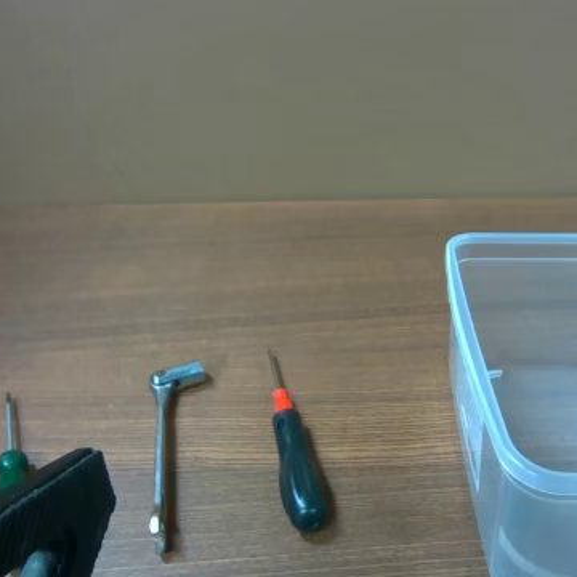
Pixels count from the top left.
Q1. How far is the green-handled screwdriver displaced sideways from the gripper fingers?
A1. 19.2 cm left

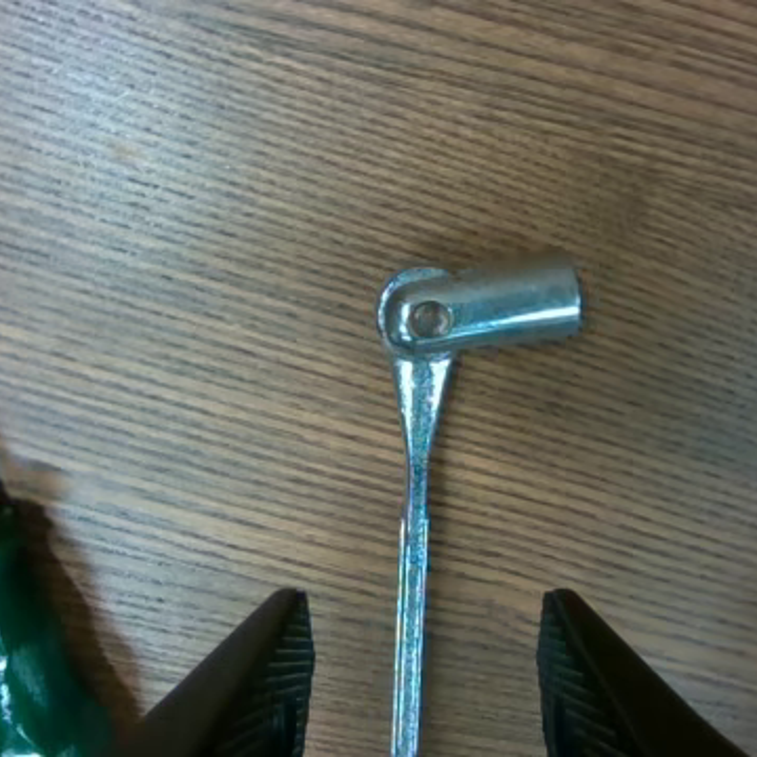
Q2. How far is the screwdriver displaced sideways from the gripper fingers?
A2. 7.4 cm left

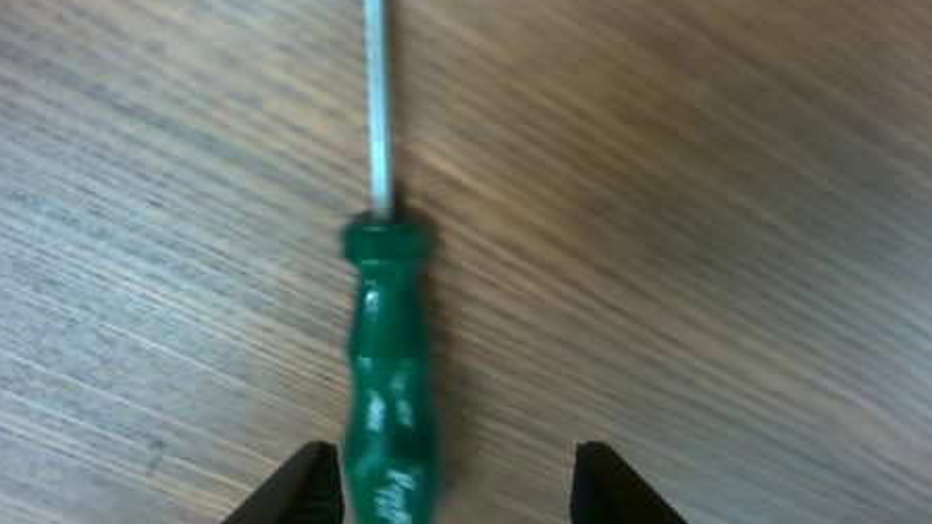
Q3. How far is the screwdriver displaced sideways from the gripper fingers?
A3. 1.3 cm left

